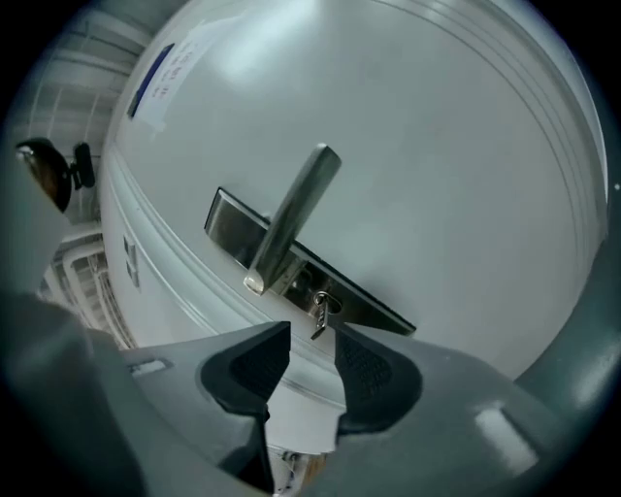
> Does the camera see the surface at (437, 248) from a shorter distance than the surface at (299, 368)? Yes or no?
yes
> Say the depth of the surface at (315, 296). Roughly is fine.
18 centimetres
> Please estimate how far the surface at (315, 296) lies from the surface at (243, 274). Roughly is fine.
11 centimetres
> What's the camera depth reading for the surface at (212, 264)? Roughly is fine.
20 centimetres
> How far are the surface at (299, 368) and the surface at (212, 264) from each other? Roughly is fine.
23 centimetres
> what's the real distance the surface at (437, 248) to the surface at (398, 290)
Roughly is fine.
7 centimetres
